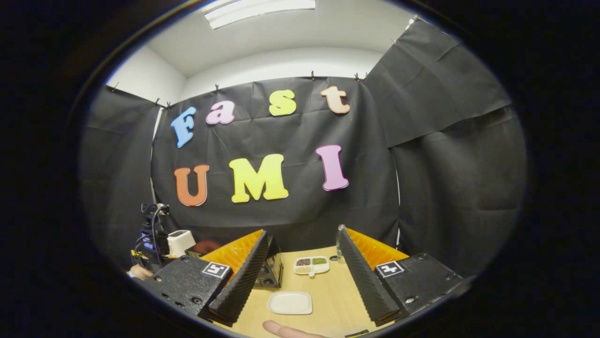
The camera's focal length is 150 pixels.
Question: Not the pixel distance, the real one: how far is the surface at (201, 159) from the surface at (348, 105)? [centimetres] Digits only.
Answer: 112.6

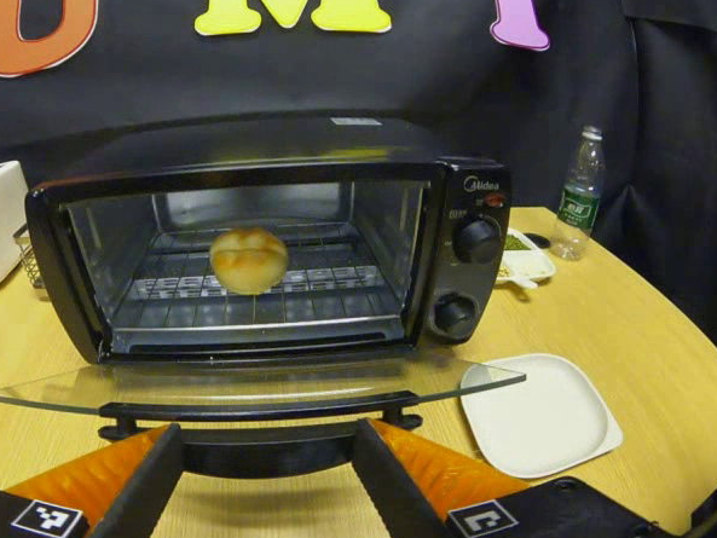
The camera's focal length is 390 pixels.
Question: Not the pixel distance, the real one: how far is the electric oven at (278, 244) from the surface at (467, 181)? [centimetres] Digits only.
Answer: 16.5

